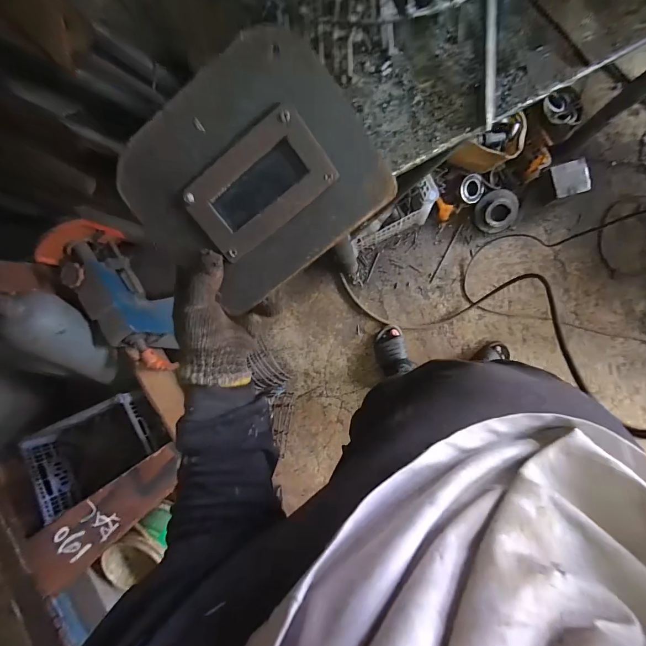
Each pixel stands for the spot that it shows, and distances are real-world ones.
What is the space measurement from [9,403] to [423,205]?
1.469 meters

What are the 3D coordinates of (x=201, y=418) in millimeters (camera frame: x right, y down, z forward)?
(-123, 97, 351)

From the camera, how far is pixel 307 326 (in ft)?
4.306

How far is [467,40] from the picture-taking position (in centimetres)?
36.0

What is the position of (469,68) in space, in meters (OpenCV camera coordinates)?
(0.154, -0.267, 0.362)

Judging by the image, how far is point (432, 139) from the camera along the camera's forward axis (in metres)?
0.363

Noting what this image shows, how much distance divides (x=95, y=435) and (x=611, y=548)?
146.8 cm

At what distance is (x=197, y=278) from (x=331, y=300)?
0.971m

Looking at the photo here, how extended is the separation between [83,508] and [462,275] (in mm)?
1256

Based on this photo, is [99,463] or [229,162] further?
[99,463]

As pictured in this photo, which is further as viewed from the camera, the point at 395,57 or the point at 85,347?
the point at 85,347

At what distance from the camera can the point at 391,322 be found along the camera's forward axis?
124.2 cm

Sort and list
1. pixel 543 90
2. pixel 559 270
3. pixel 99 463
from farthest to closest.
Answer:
pixel 99 463, pixel 559 270, pixel 543 90

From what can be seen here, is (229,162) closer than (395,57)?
Yes

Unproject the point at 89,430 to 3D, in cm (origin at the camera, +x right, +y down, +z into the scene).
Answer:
(-83.7, 38.4, 123.7)

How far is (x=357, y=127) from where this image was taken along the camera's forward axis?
0.375m

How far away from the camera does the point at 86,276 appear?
97.0 centimetres

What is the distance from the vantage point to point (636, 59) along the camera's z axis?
104.1 centimetres

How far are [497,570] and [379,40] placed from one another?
1.533 feet

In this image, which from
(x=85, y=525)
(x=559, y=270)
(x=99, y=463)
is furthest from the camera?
(x=99, y=463)

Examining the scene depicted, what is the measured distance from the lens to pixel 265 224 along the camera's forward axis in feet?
1.094

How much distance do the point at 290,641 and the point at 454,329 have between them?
1206mm

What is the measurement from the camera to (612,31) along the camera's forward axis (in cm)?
35.5
